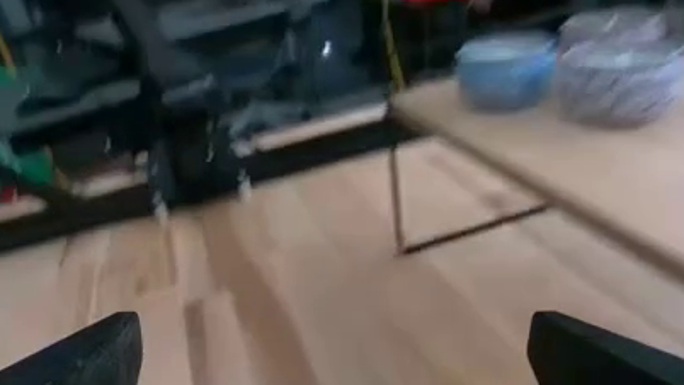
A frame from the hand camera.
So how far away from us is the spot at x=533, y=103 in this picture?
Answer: ~37.8 centimetres
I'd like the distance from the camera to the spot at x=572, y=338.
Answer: ~9.5 centimetres
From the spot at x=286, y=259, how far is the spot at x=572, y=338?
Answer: ~45.1 centimetres
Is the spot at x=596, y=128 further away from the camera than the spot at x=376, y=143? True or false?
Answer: false
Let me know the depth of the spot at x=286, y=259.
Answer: ~53.4 centimetres
